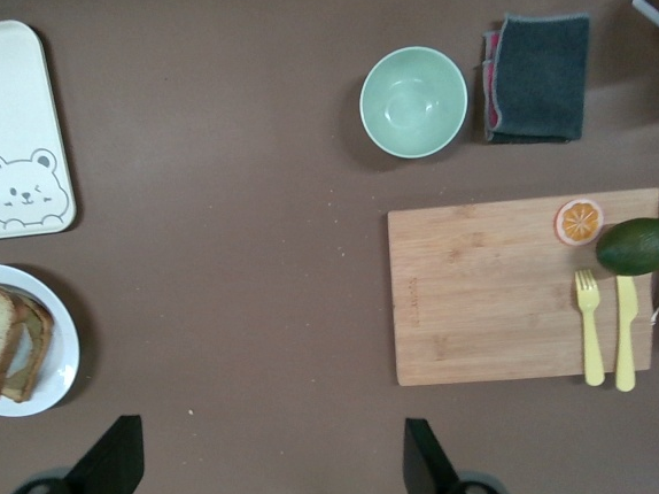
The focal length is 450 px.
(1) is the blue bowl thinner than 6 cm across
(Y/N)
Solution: N
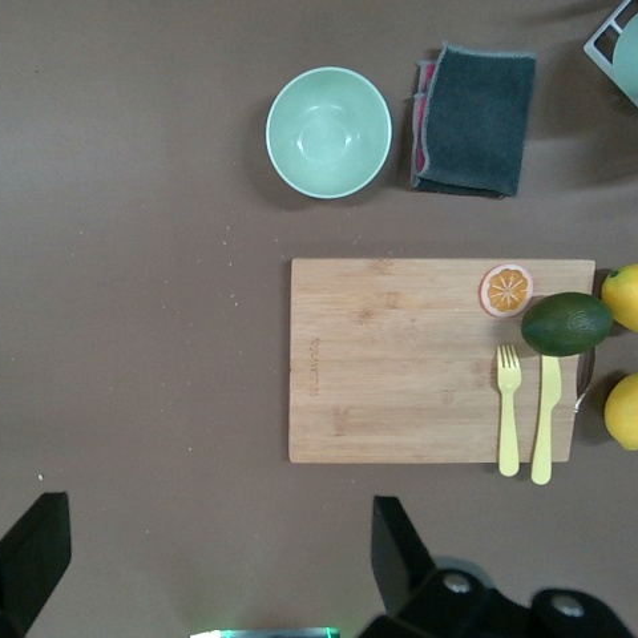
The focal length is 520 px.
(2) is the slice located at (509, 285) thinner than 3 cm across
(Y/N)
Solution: N
